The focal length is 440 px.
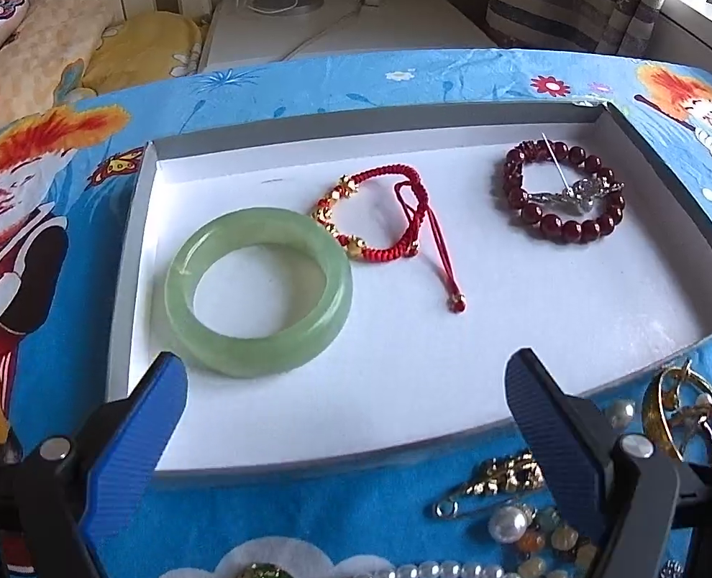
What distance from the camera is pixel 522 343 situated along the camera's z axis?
182 millimetres

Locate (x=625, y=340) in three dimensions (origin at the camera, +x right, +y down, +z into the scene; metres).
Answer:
(0.127, 0.027, 0.182)

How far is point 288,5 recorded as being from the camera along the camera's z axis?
743 millimetres

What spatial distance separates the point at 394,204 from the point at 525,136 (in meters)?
0.106

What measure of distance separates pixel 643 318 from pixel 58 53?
0.870 metres

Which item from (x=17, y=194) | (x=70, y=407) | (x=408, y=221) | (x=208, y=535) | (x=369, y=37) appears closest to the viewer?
(x=208, y=535)

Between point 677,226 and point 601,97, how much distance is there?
0.166 meters

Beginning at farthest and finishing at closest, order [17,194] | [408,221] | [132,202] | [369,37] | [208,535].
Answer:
[369,37]
[17,194]
[408,221]
[132,202]
[208,535]

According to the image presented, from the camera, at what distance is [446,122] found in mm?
240

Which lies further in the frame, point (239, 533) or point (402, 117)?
point (402, 117)

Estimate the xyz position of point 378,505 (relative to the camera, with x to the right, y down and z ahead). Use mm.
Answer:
(8, 78, 146)

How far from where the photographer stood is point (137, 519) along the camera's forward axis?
0.136m

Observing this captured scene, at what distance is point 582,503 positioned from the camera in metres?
0.069

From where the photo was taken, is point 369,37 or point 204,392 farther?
point 369,37

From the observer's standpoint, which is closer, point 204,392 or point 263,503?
point 263,503

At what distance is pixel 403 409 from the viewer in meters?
0.165

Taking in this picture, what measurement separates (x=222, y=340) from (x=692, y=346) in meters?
0.189

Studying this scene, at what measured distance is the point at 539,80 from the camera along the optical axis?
31.7 cm

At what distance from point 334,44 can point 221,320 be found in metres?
0.622

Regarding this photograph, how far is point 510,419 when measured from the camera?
0.435 feet

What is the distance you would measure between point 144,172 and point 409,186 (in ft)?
0.456

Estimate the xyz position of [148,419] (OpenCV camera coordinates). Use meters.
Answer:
(-0.047, 0.031, 0.090)

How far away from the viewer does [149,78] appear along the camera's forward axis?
0.614 m
